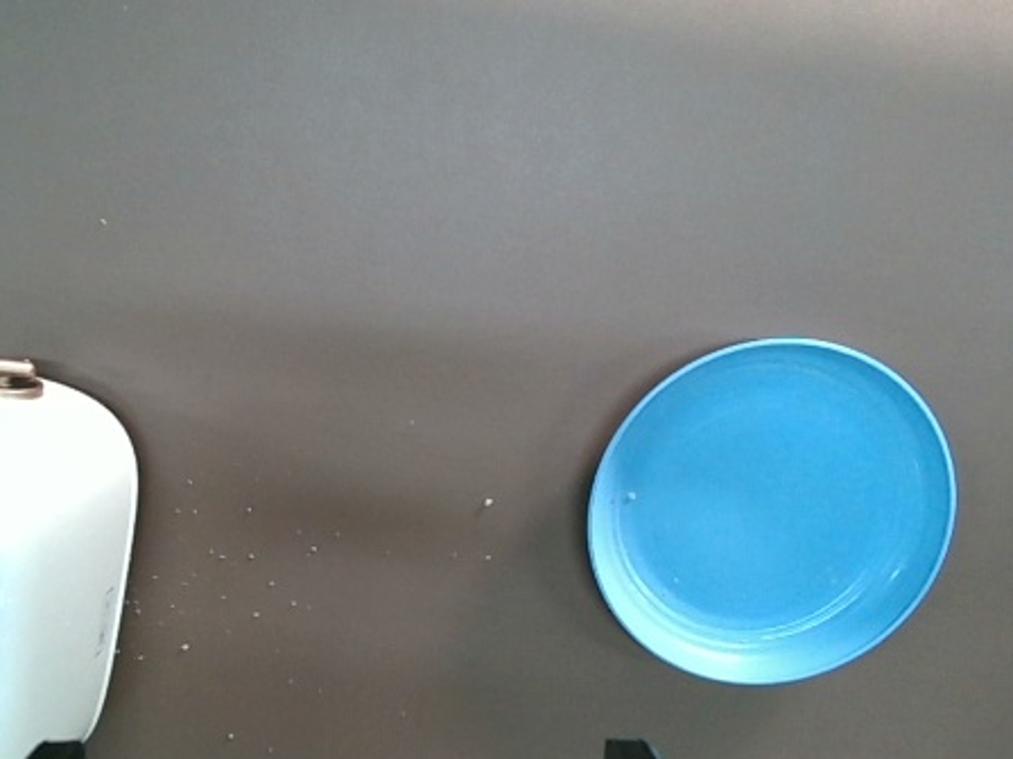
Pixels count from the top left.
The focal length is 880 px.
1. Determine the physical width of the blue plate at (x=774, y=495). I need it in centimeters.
19.7 centimeters
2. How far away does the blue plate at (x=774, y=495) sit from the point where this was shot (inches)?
19.3 inches
